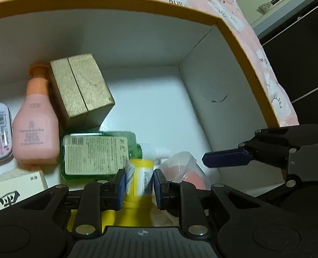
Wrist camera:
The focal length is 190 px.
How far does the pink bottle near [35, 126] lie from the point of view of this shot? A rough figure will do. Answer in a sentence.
The pink bottle near [35, 126] appears at a camera distance of 0.13 m.

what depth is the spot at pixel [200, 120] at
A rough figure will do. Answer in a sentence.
The distance between the lens and the spot at pixel [200, 120] is 0.28 m.

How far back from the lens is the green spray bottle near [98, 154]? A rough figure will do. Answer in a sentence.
The camera depth at the green spray bottle near [98, 154] is 0.16 m.

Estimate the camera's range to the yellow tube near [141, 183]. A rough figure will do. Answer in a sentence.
The yellow tube near [141, 183] has a depth from the camera of 0.13 m.

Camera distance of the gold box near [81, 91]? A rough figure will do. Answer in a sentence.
The camera sees the gold box near [81, 91] at a depth of 0.15 m.

